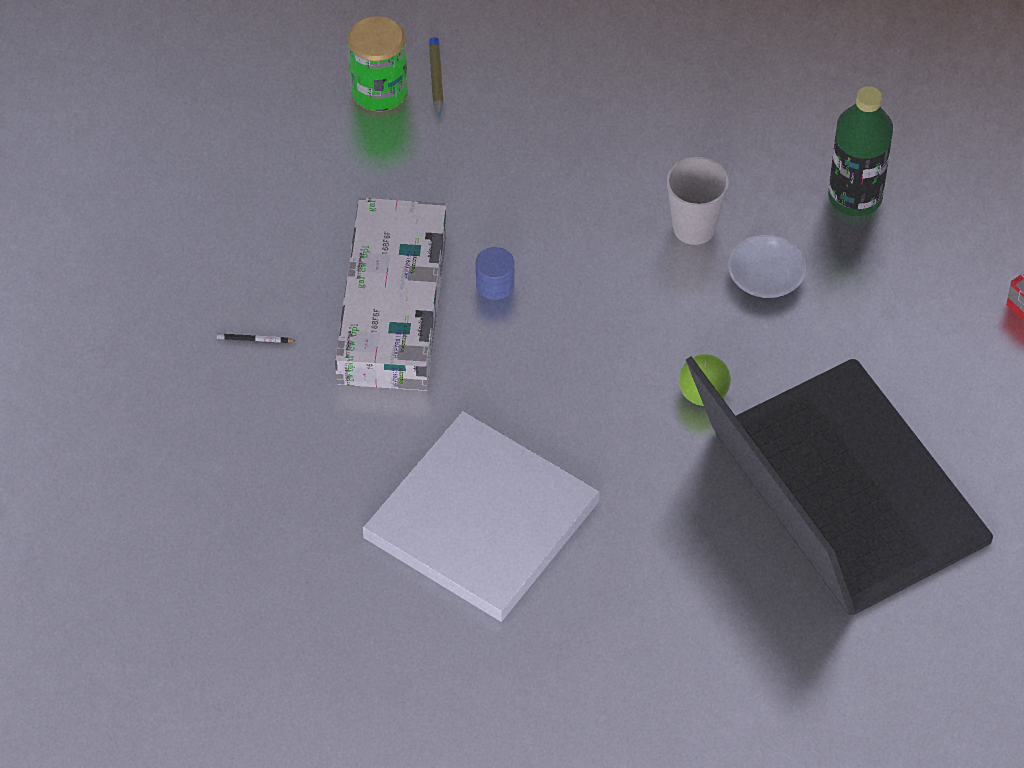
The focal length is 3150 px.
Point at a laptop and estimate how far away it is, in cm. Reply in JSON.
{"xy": [849, 483], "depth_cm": 374.3}
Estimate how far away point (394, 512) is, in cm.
370.9
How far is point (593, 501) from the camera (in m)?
3.725
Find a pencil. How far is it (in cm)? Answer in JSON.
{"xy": [254, 338], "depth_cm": 387.4}
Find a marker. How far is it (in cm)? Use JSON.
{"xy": [436, 74], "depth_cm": 410.0}
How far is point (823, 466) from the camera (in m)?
3.756
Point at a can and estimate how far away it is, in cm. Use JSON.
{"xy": [377, 63], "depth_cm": 399.8}
